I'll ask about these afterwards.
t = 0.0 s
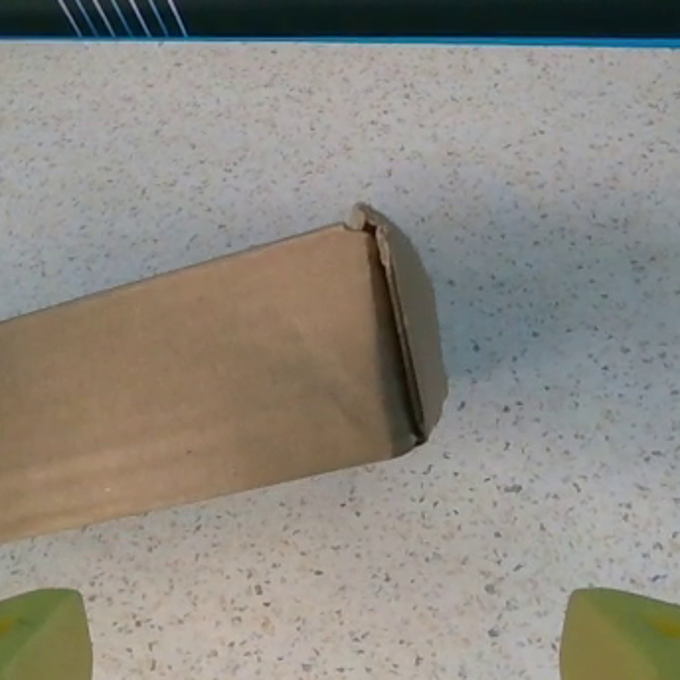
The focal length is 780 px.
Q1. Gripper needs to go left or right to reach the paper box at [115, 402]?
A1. left

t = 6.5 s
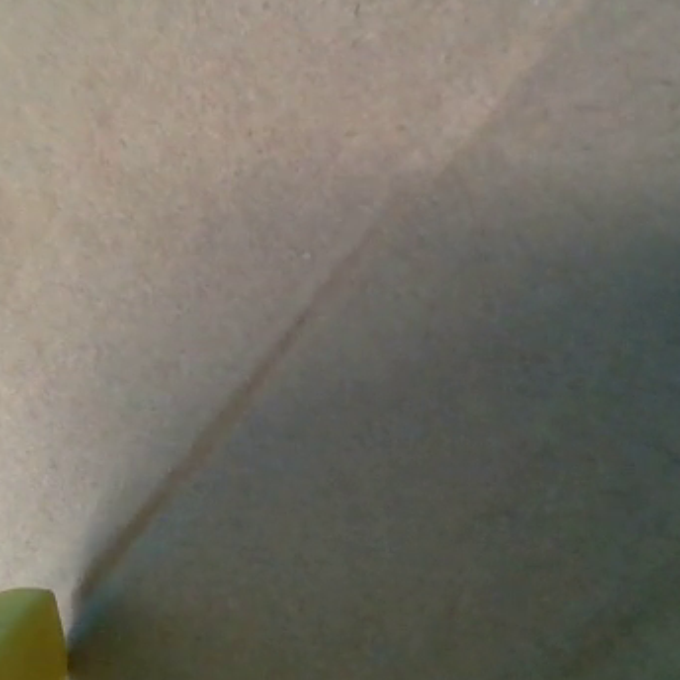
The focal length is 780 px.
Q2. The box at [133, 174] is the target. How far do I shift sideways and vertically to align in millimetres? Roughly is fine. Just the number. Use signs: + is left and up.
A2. (24, 48)

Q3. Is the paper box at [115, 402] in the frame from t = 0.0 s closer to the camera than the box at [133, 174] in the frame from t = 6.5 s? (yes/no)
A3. No.

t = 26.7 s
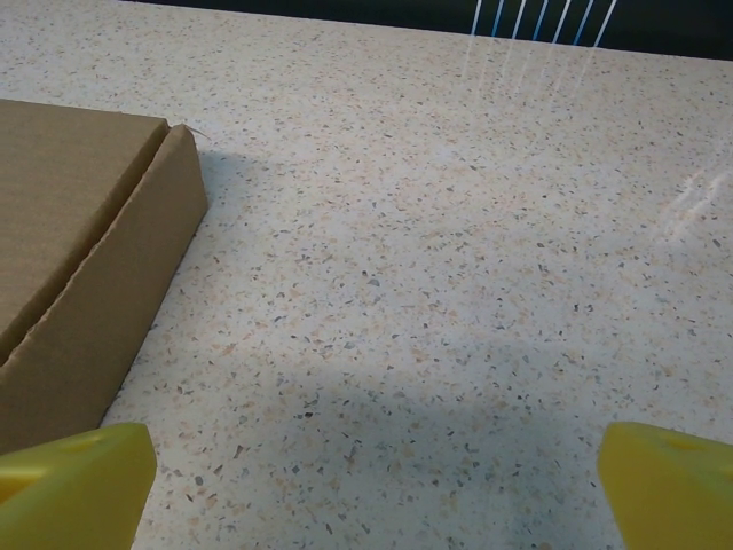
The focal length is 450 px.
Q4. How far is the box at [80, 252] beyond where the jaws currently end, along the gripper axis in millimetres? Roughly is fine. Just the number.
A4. 68

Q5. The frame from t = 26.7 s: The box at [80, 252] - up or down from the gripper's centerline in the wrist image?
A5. up

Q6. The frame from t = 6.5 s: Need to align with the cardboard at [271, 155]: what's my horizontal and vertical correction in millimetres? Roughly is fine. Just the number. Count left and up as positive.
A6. (6, 53)

